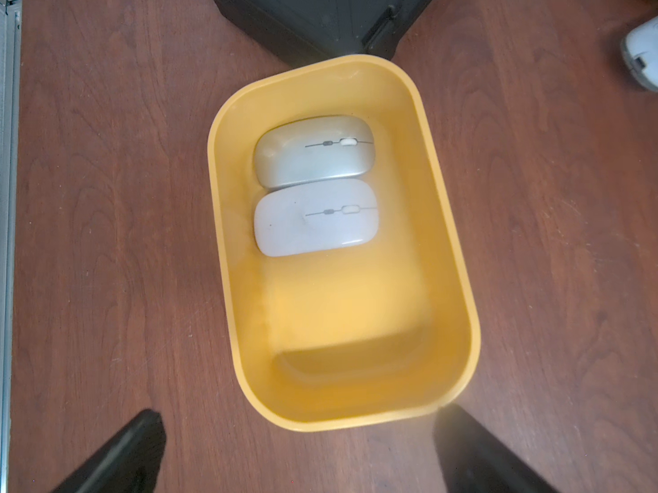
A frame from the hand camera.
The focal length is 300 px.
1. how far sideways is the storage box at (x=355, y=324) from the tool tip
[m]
0.046 to the right
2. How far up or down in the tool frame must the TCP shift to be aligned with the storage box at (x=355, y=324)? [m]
0.090 down
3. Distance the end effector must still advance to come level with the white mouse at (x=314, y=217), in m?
0.179
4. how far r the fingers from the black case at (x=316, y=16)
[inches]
10.7
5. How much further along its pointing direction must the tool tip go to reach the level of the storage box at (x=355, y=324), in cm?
14.5
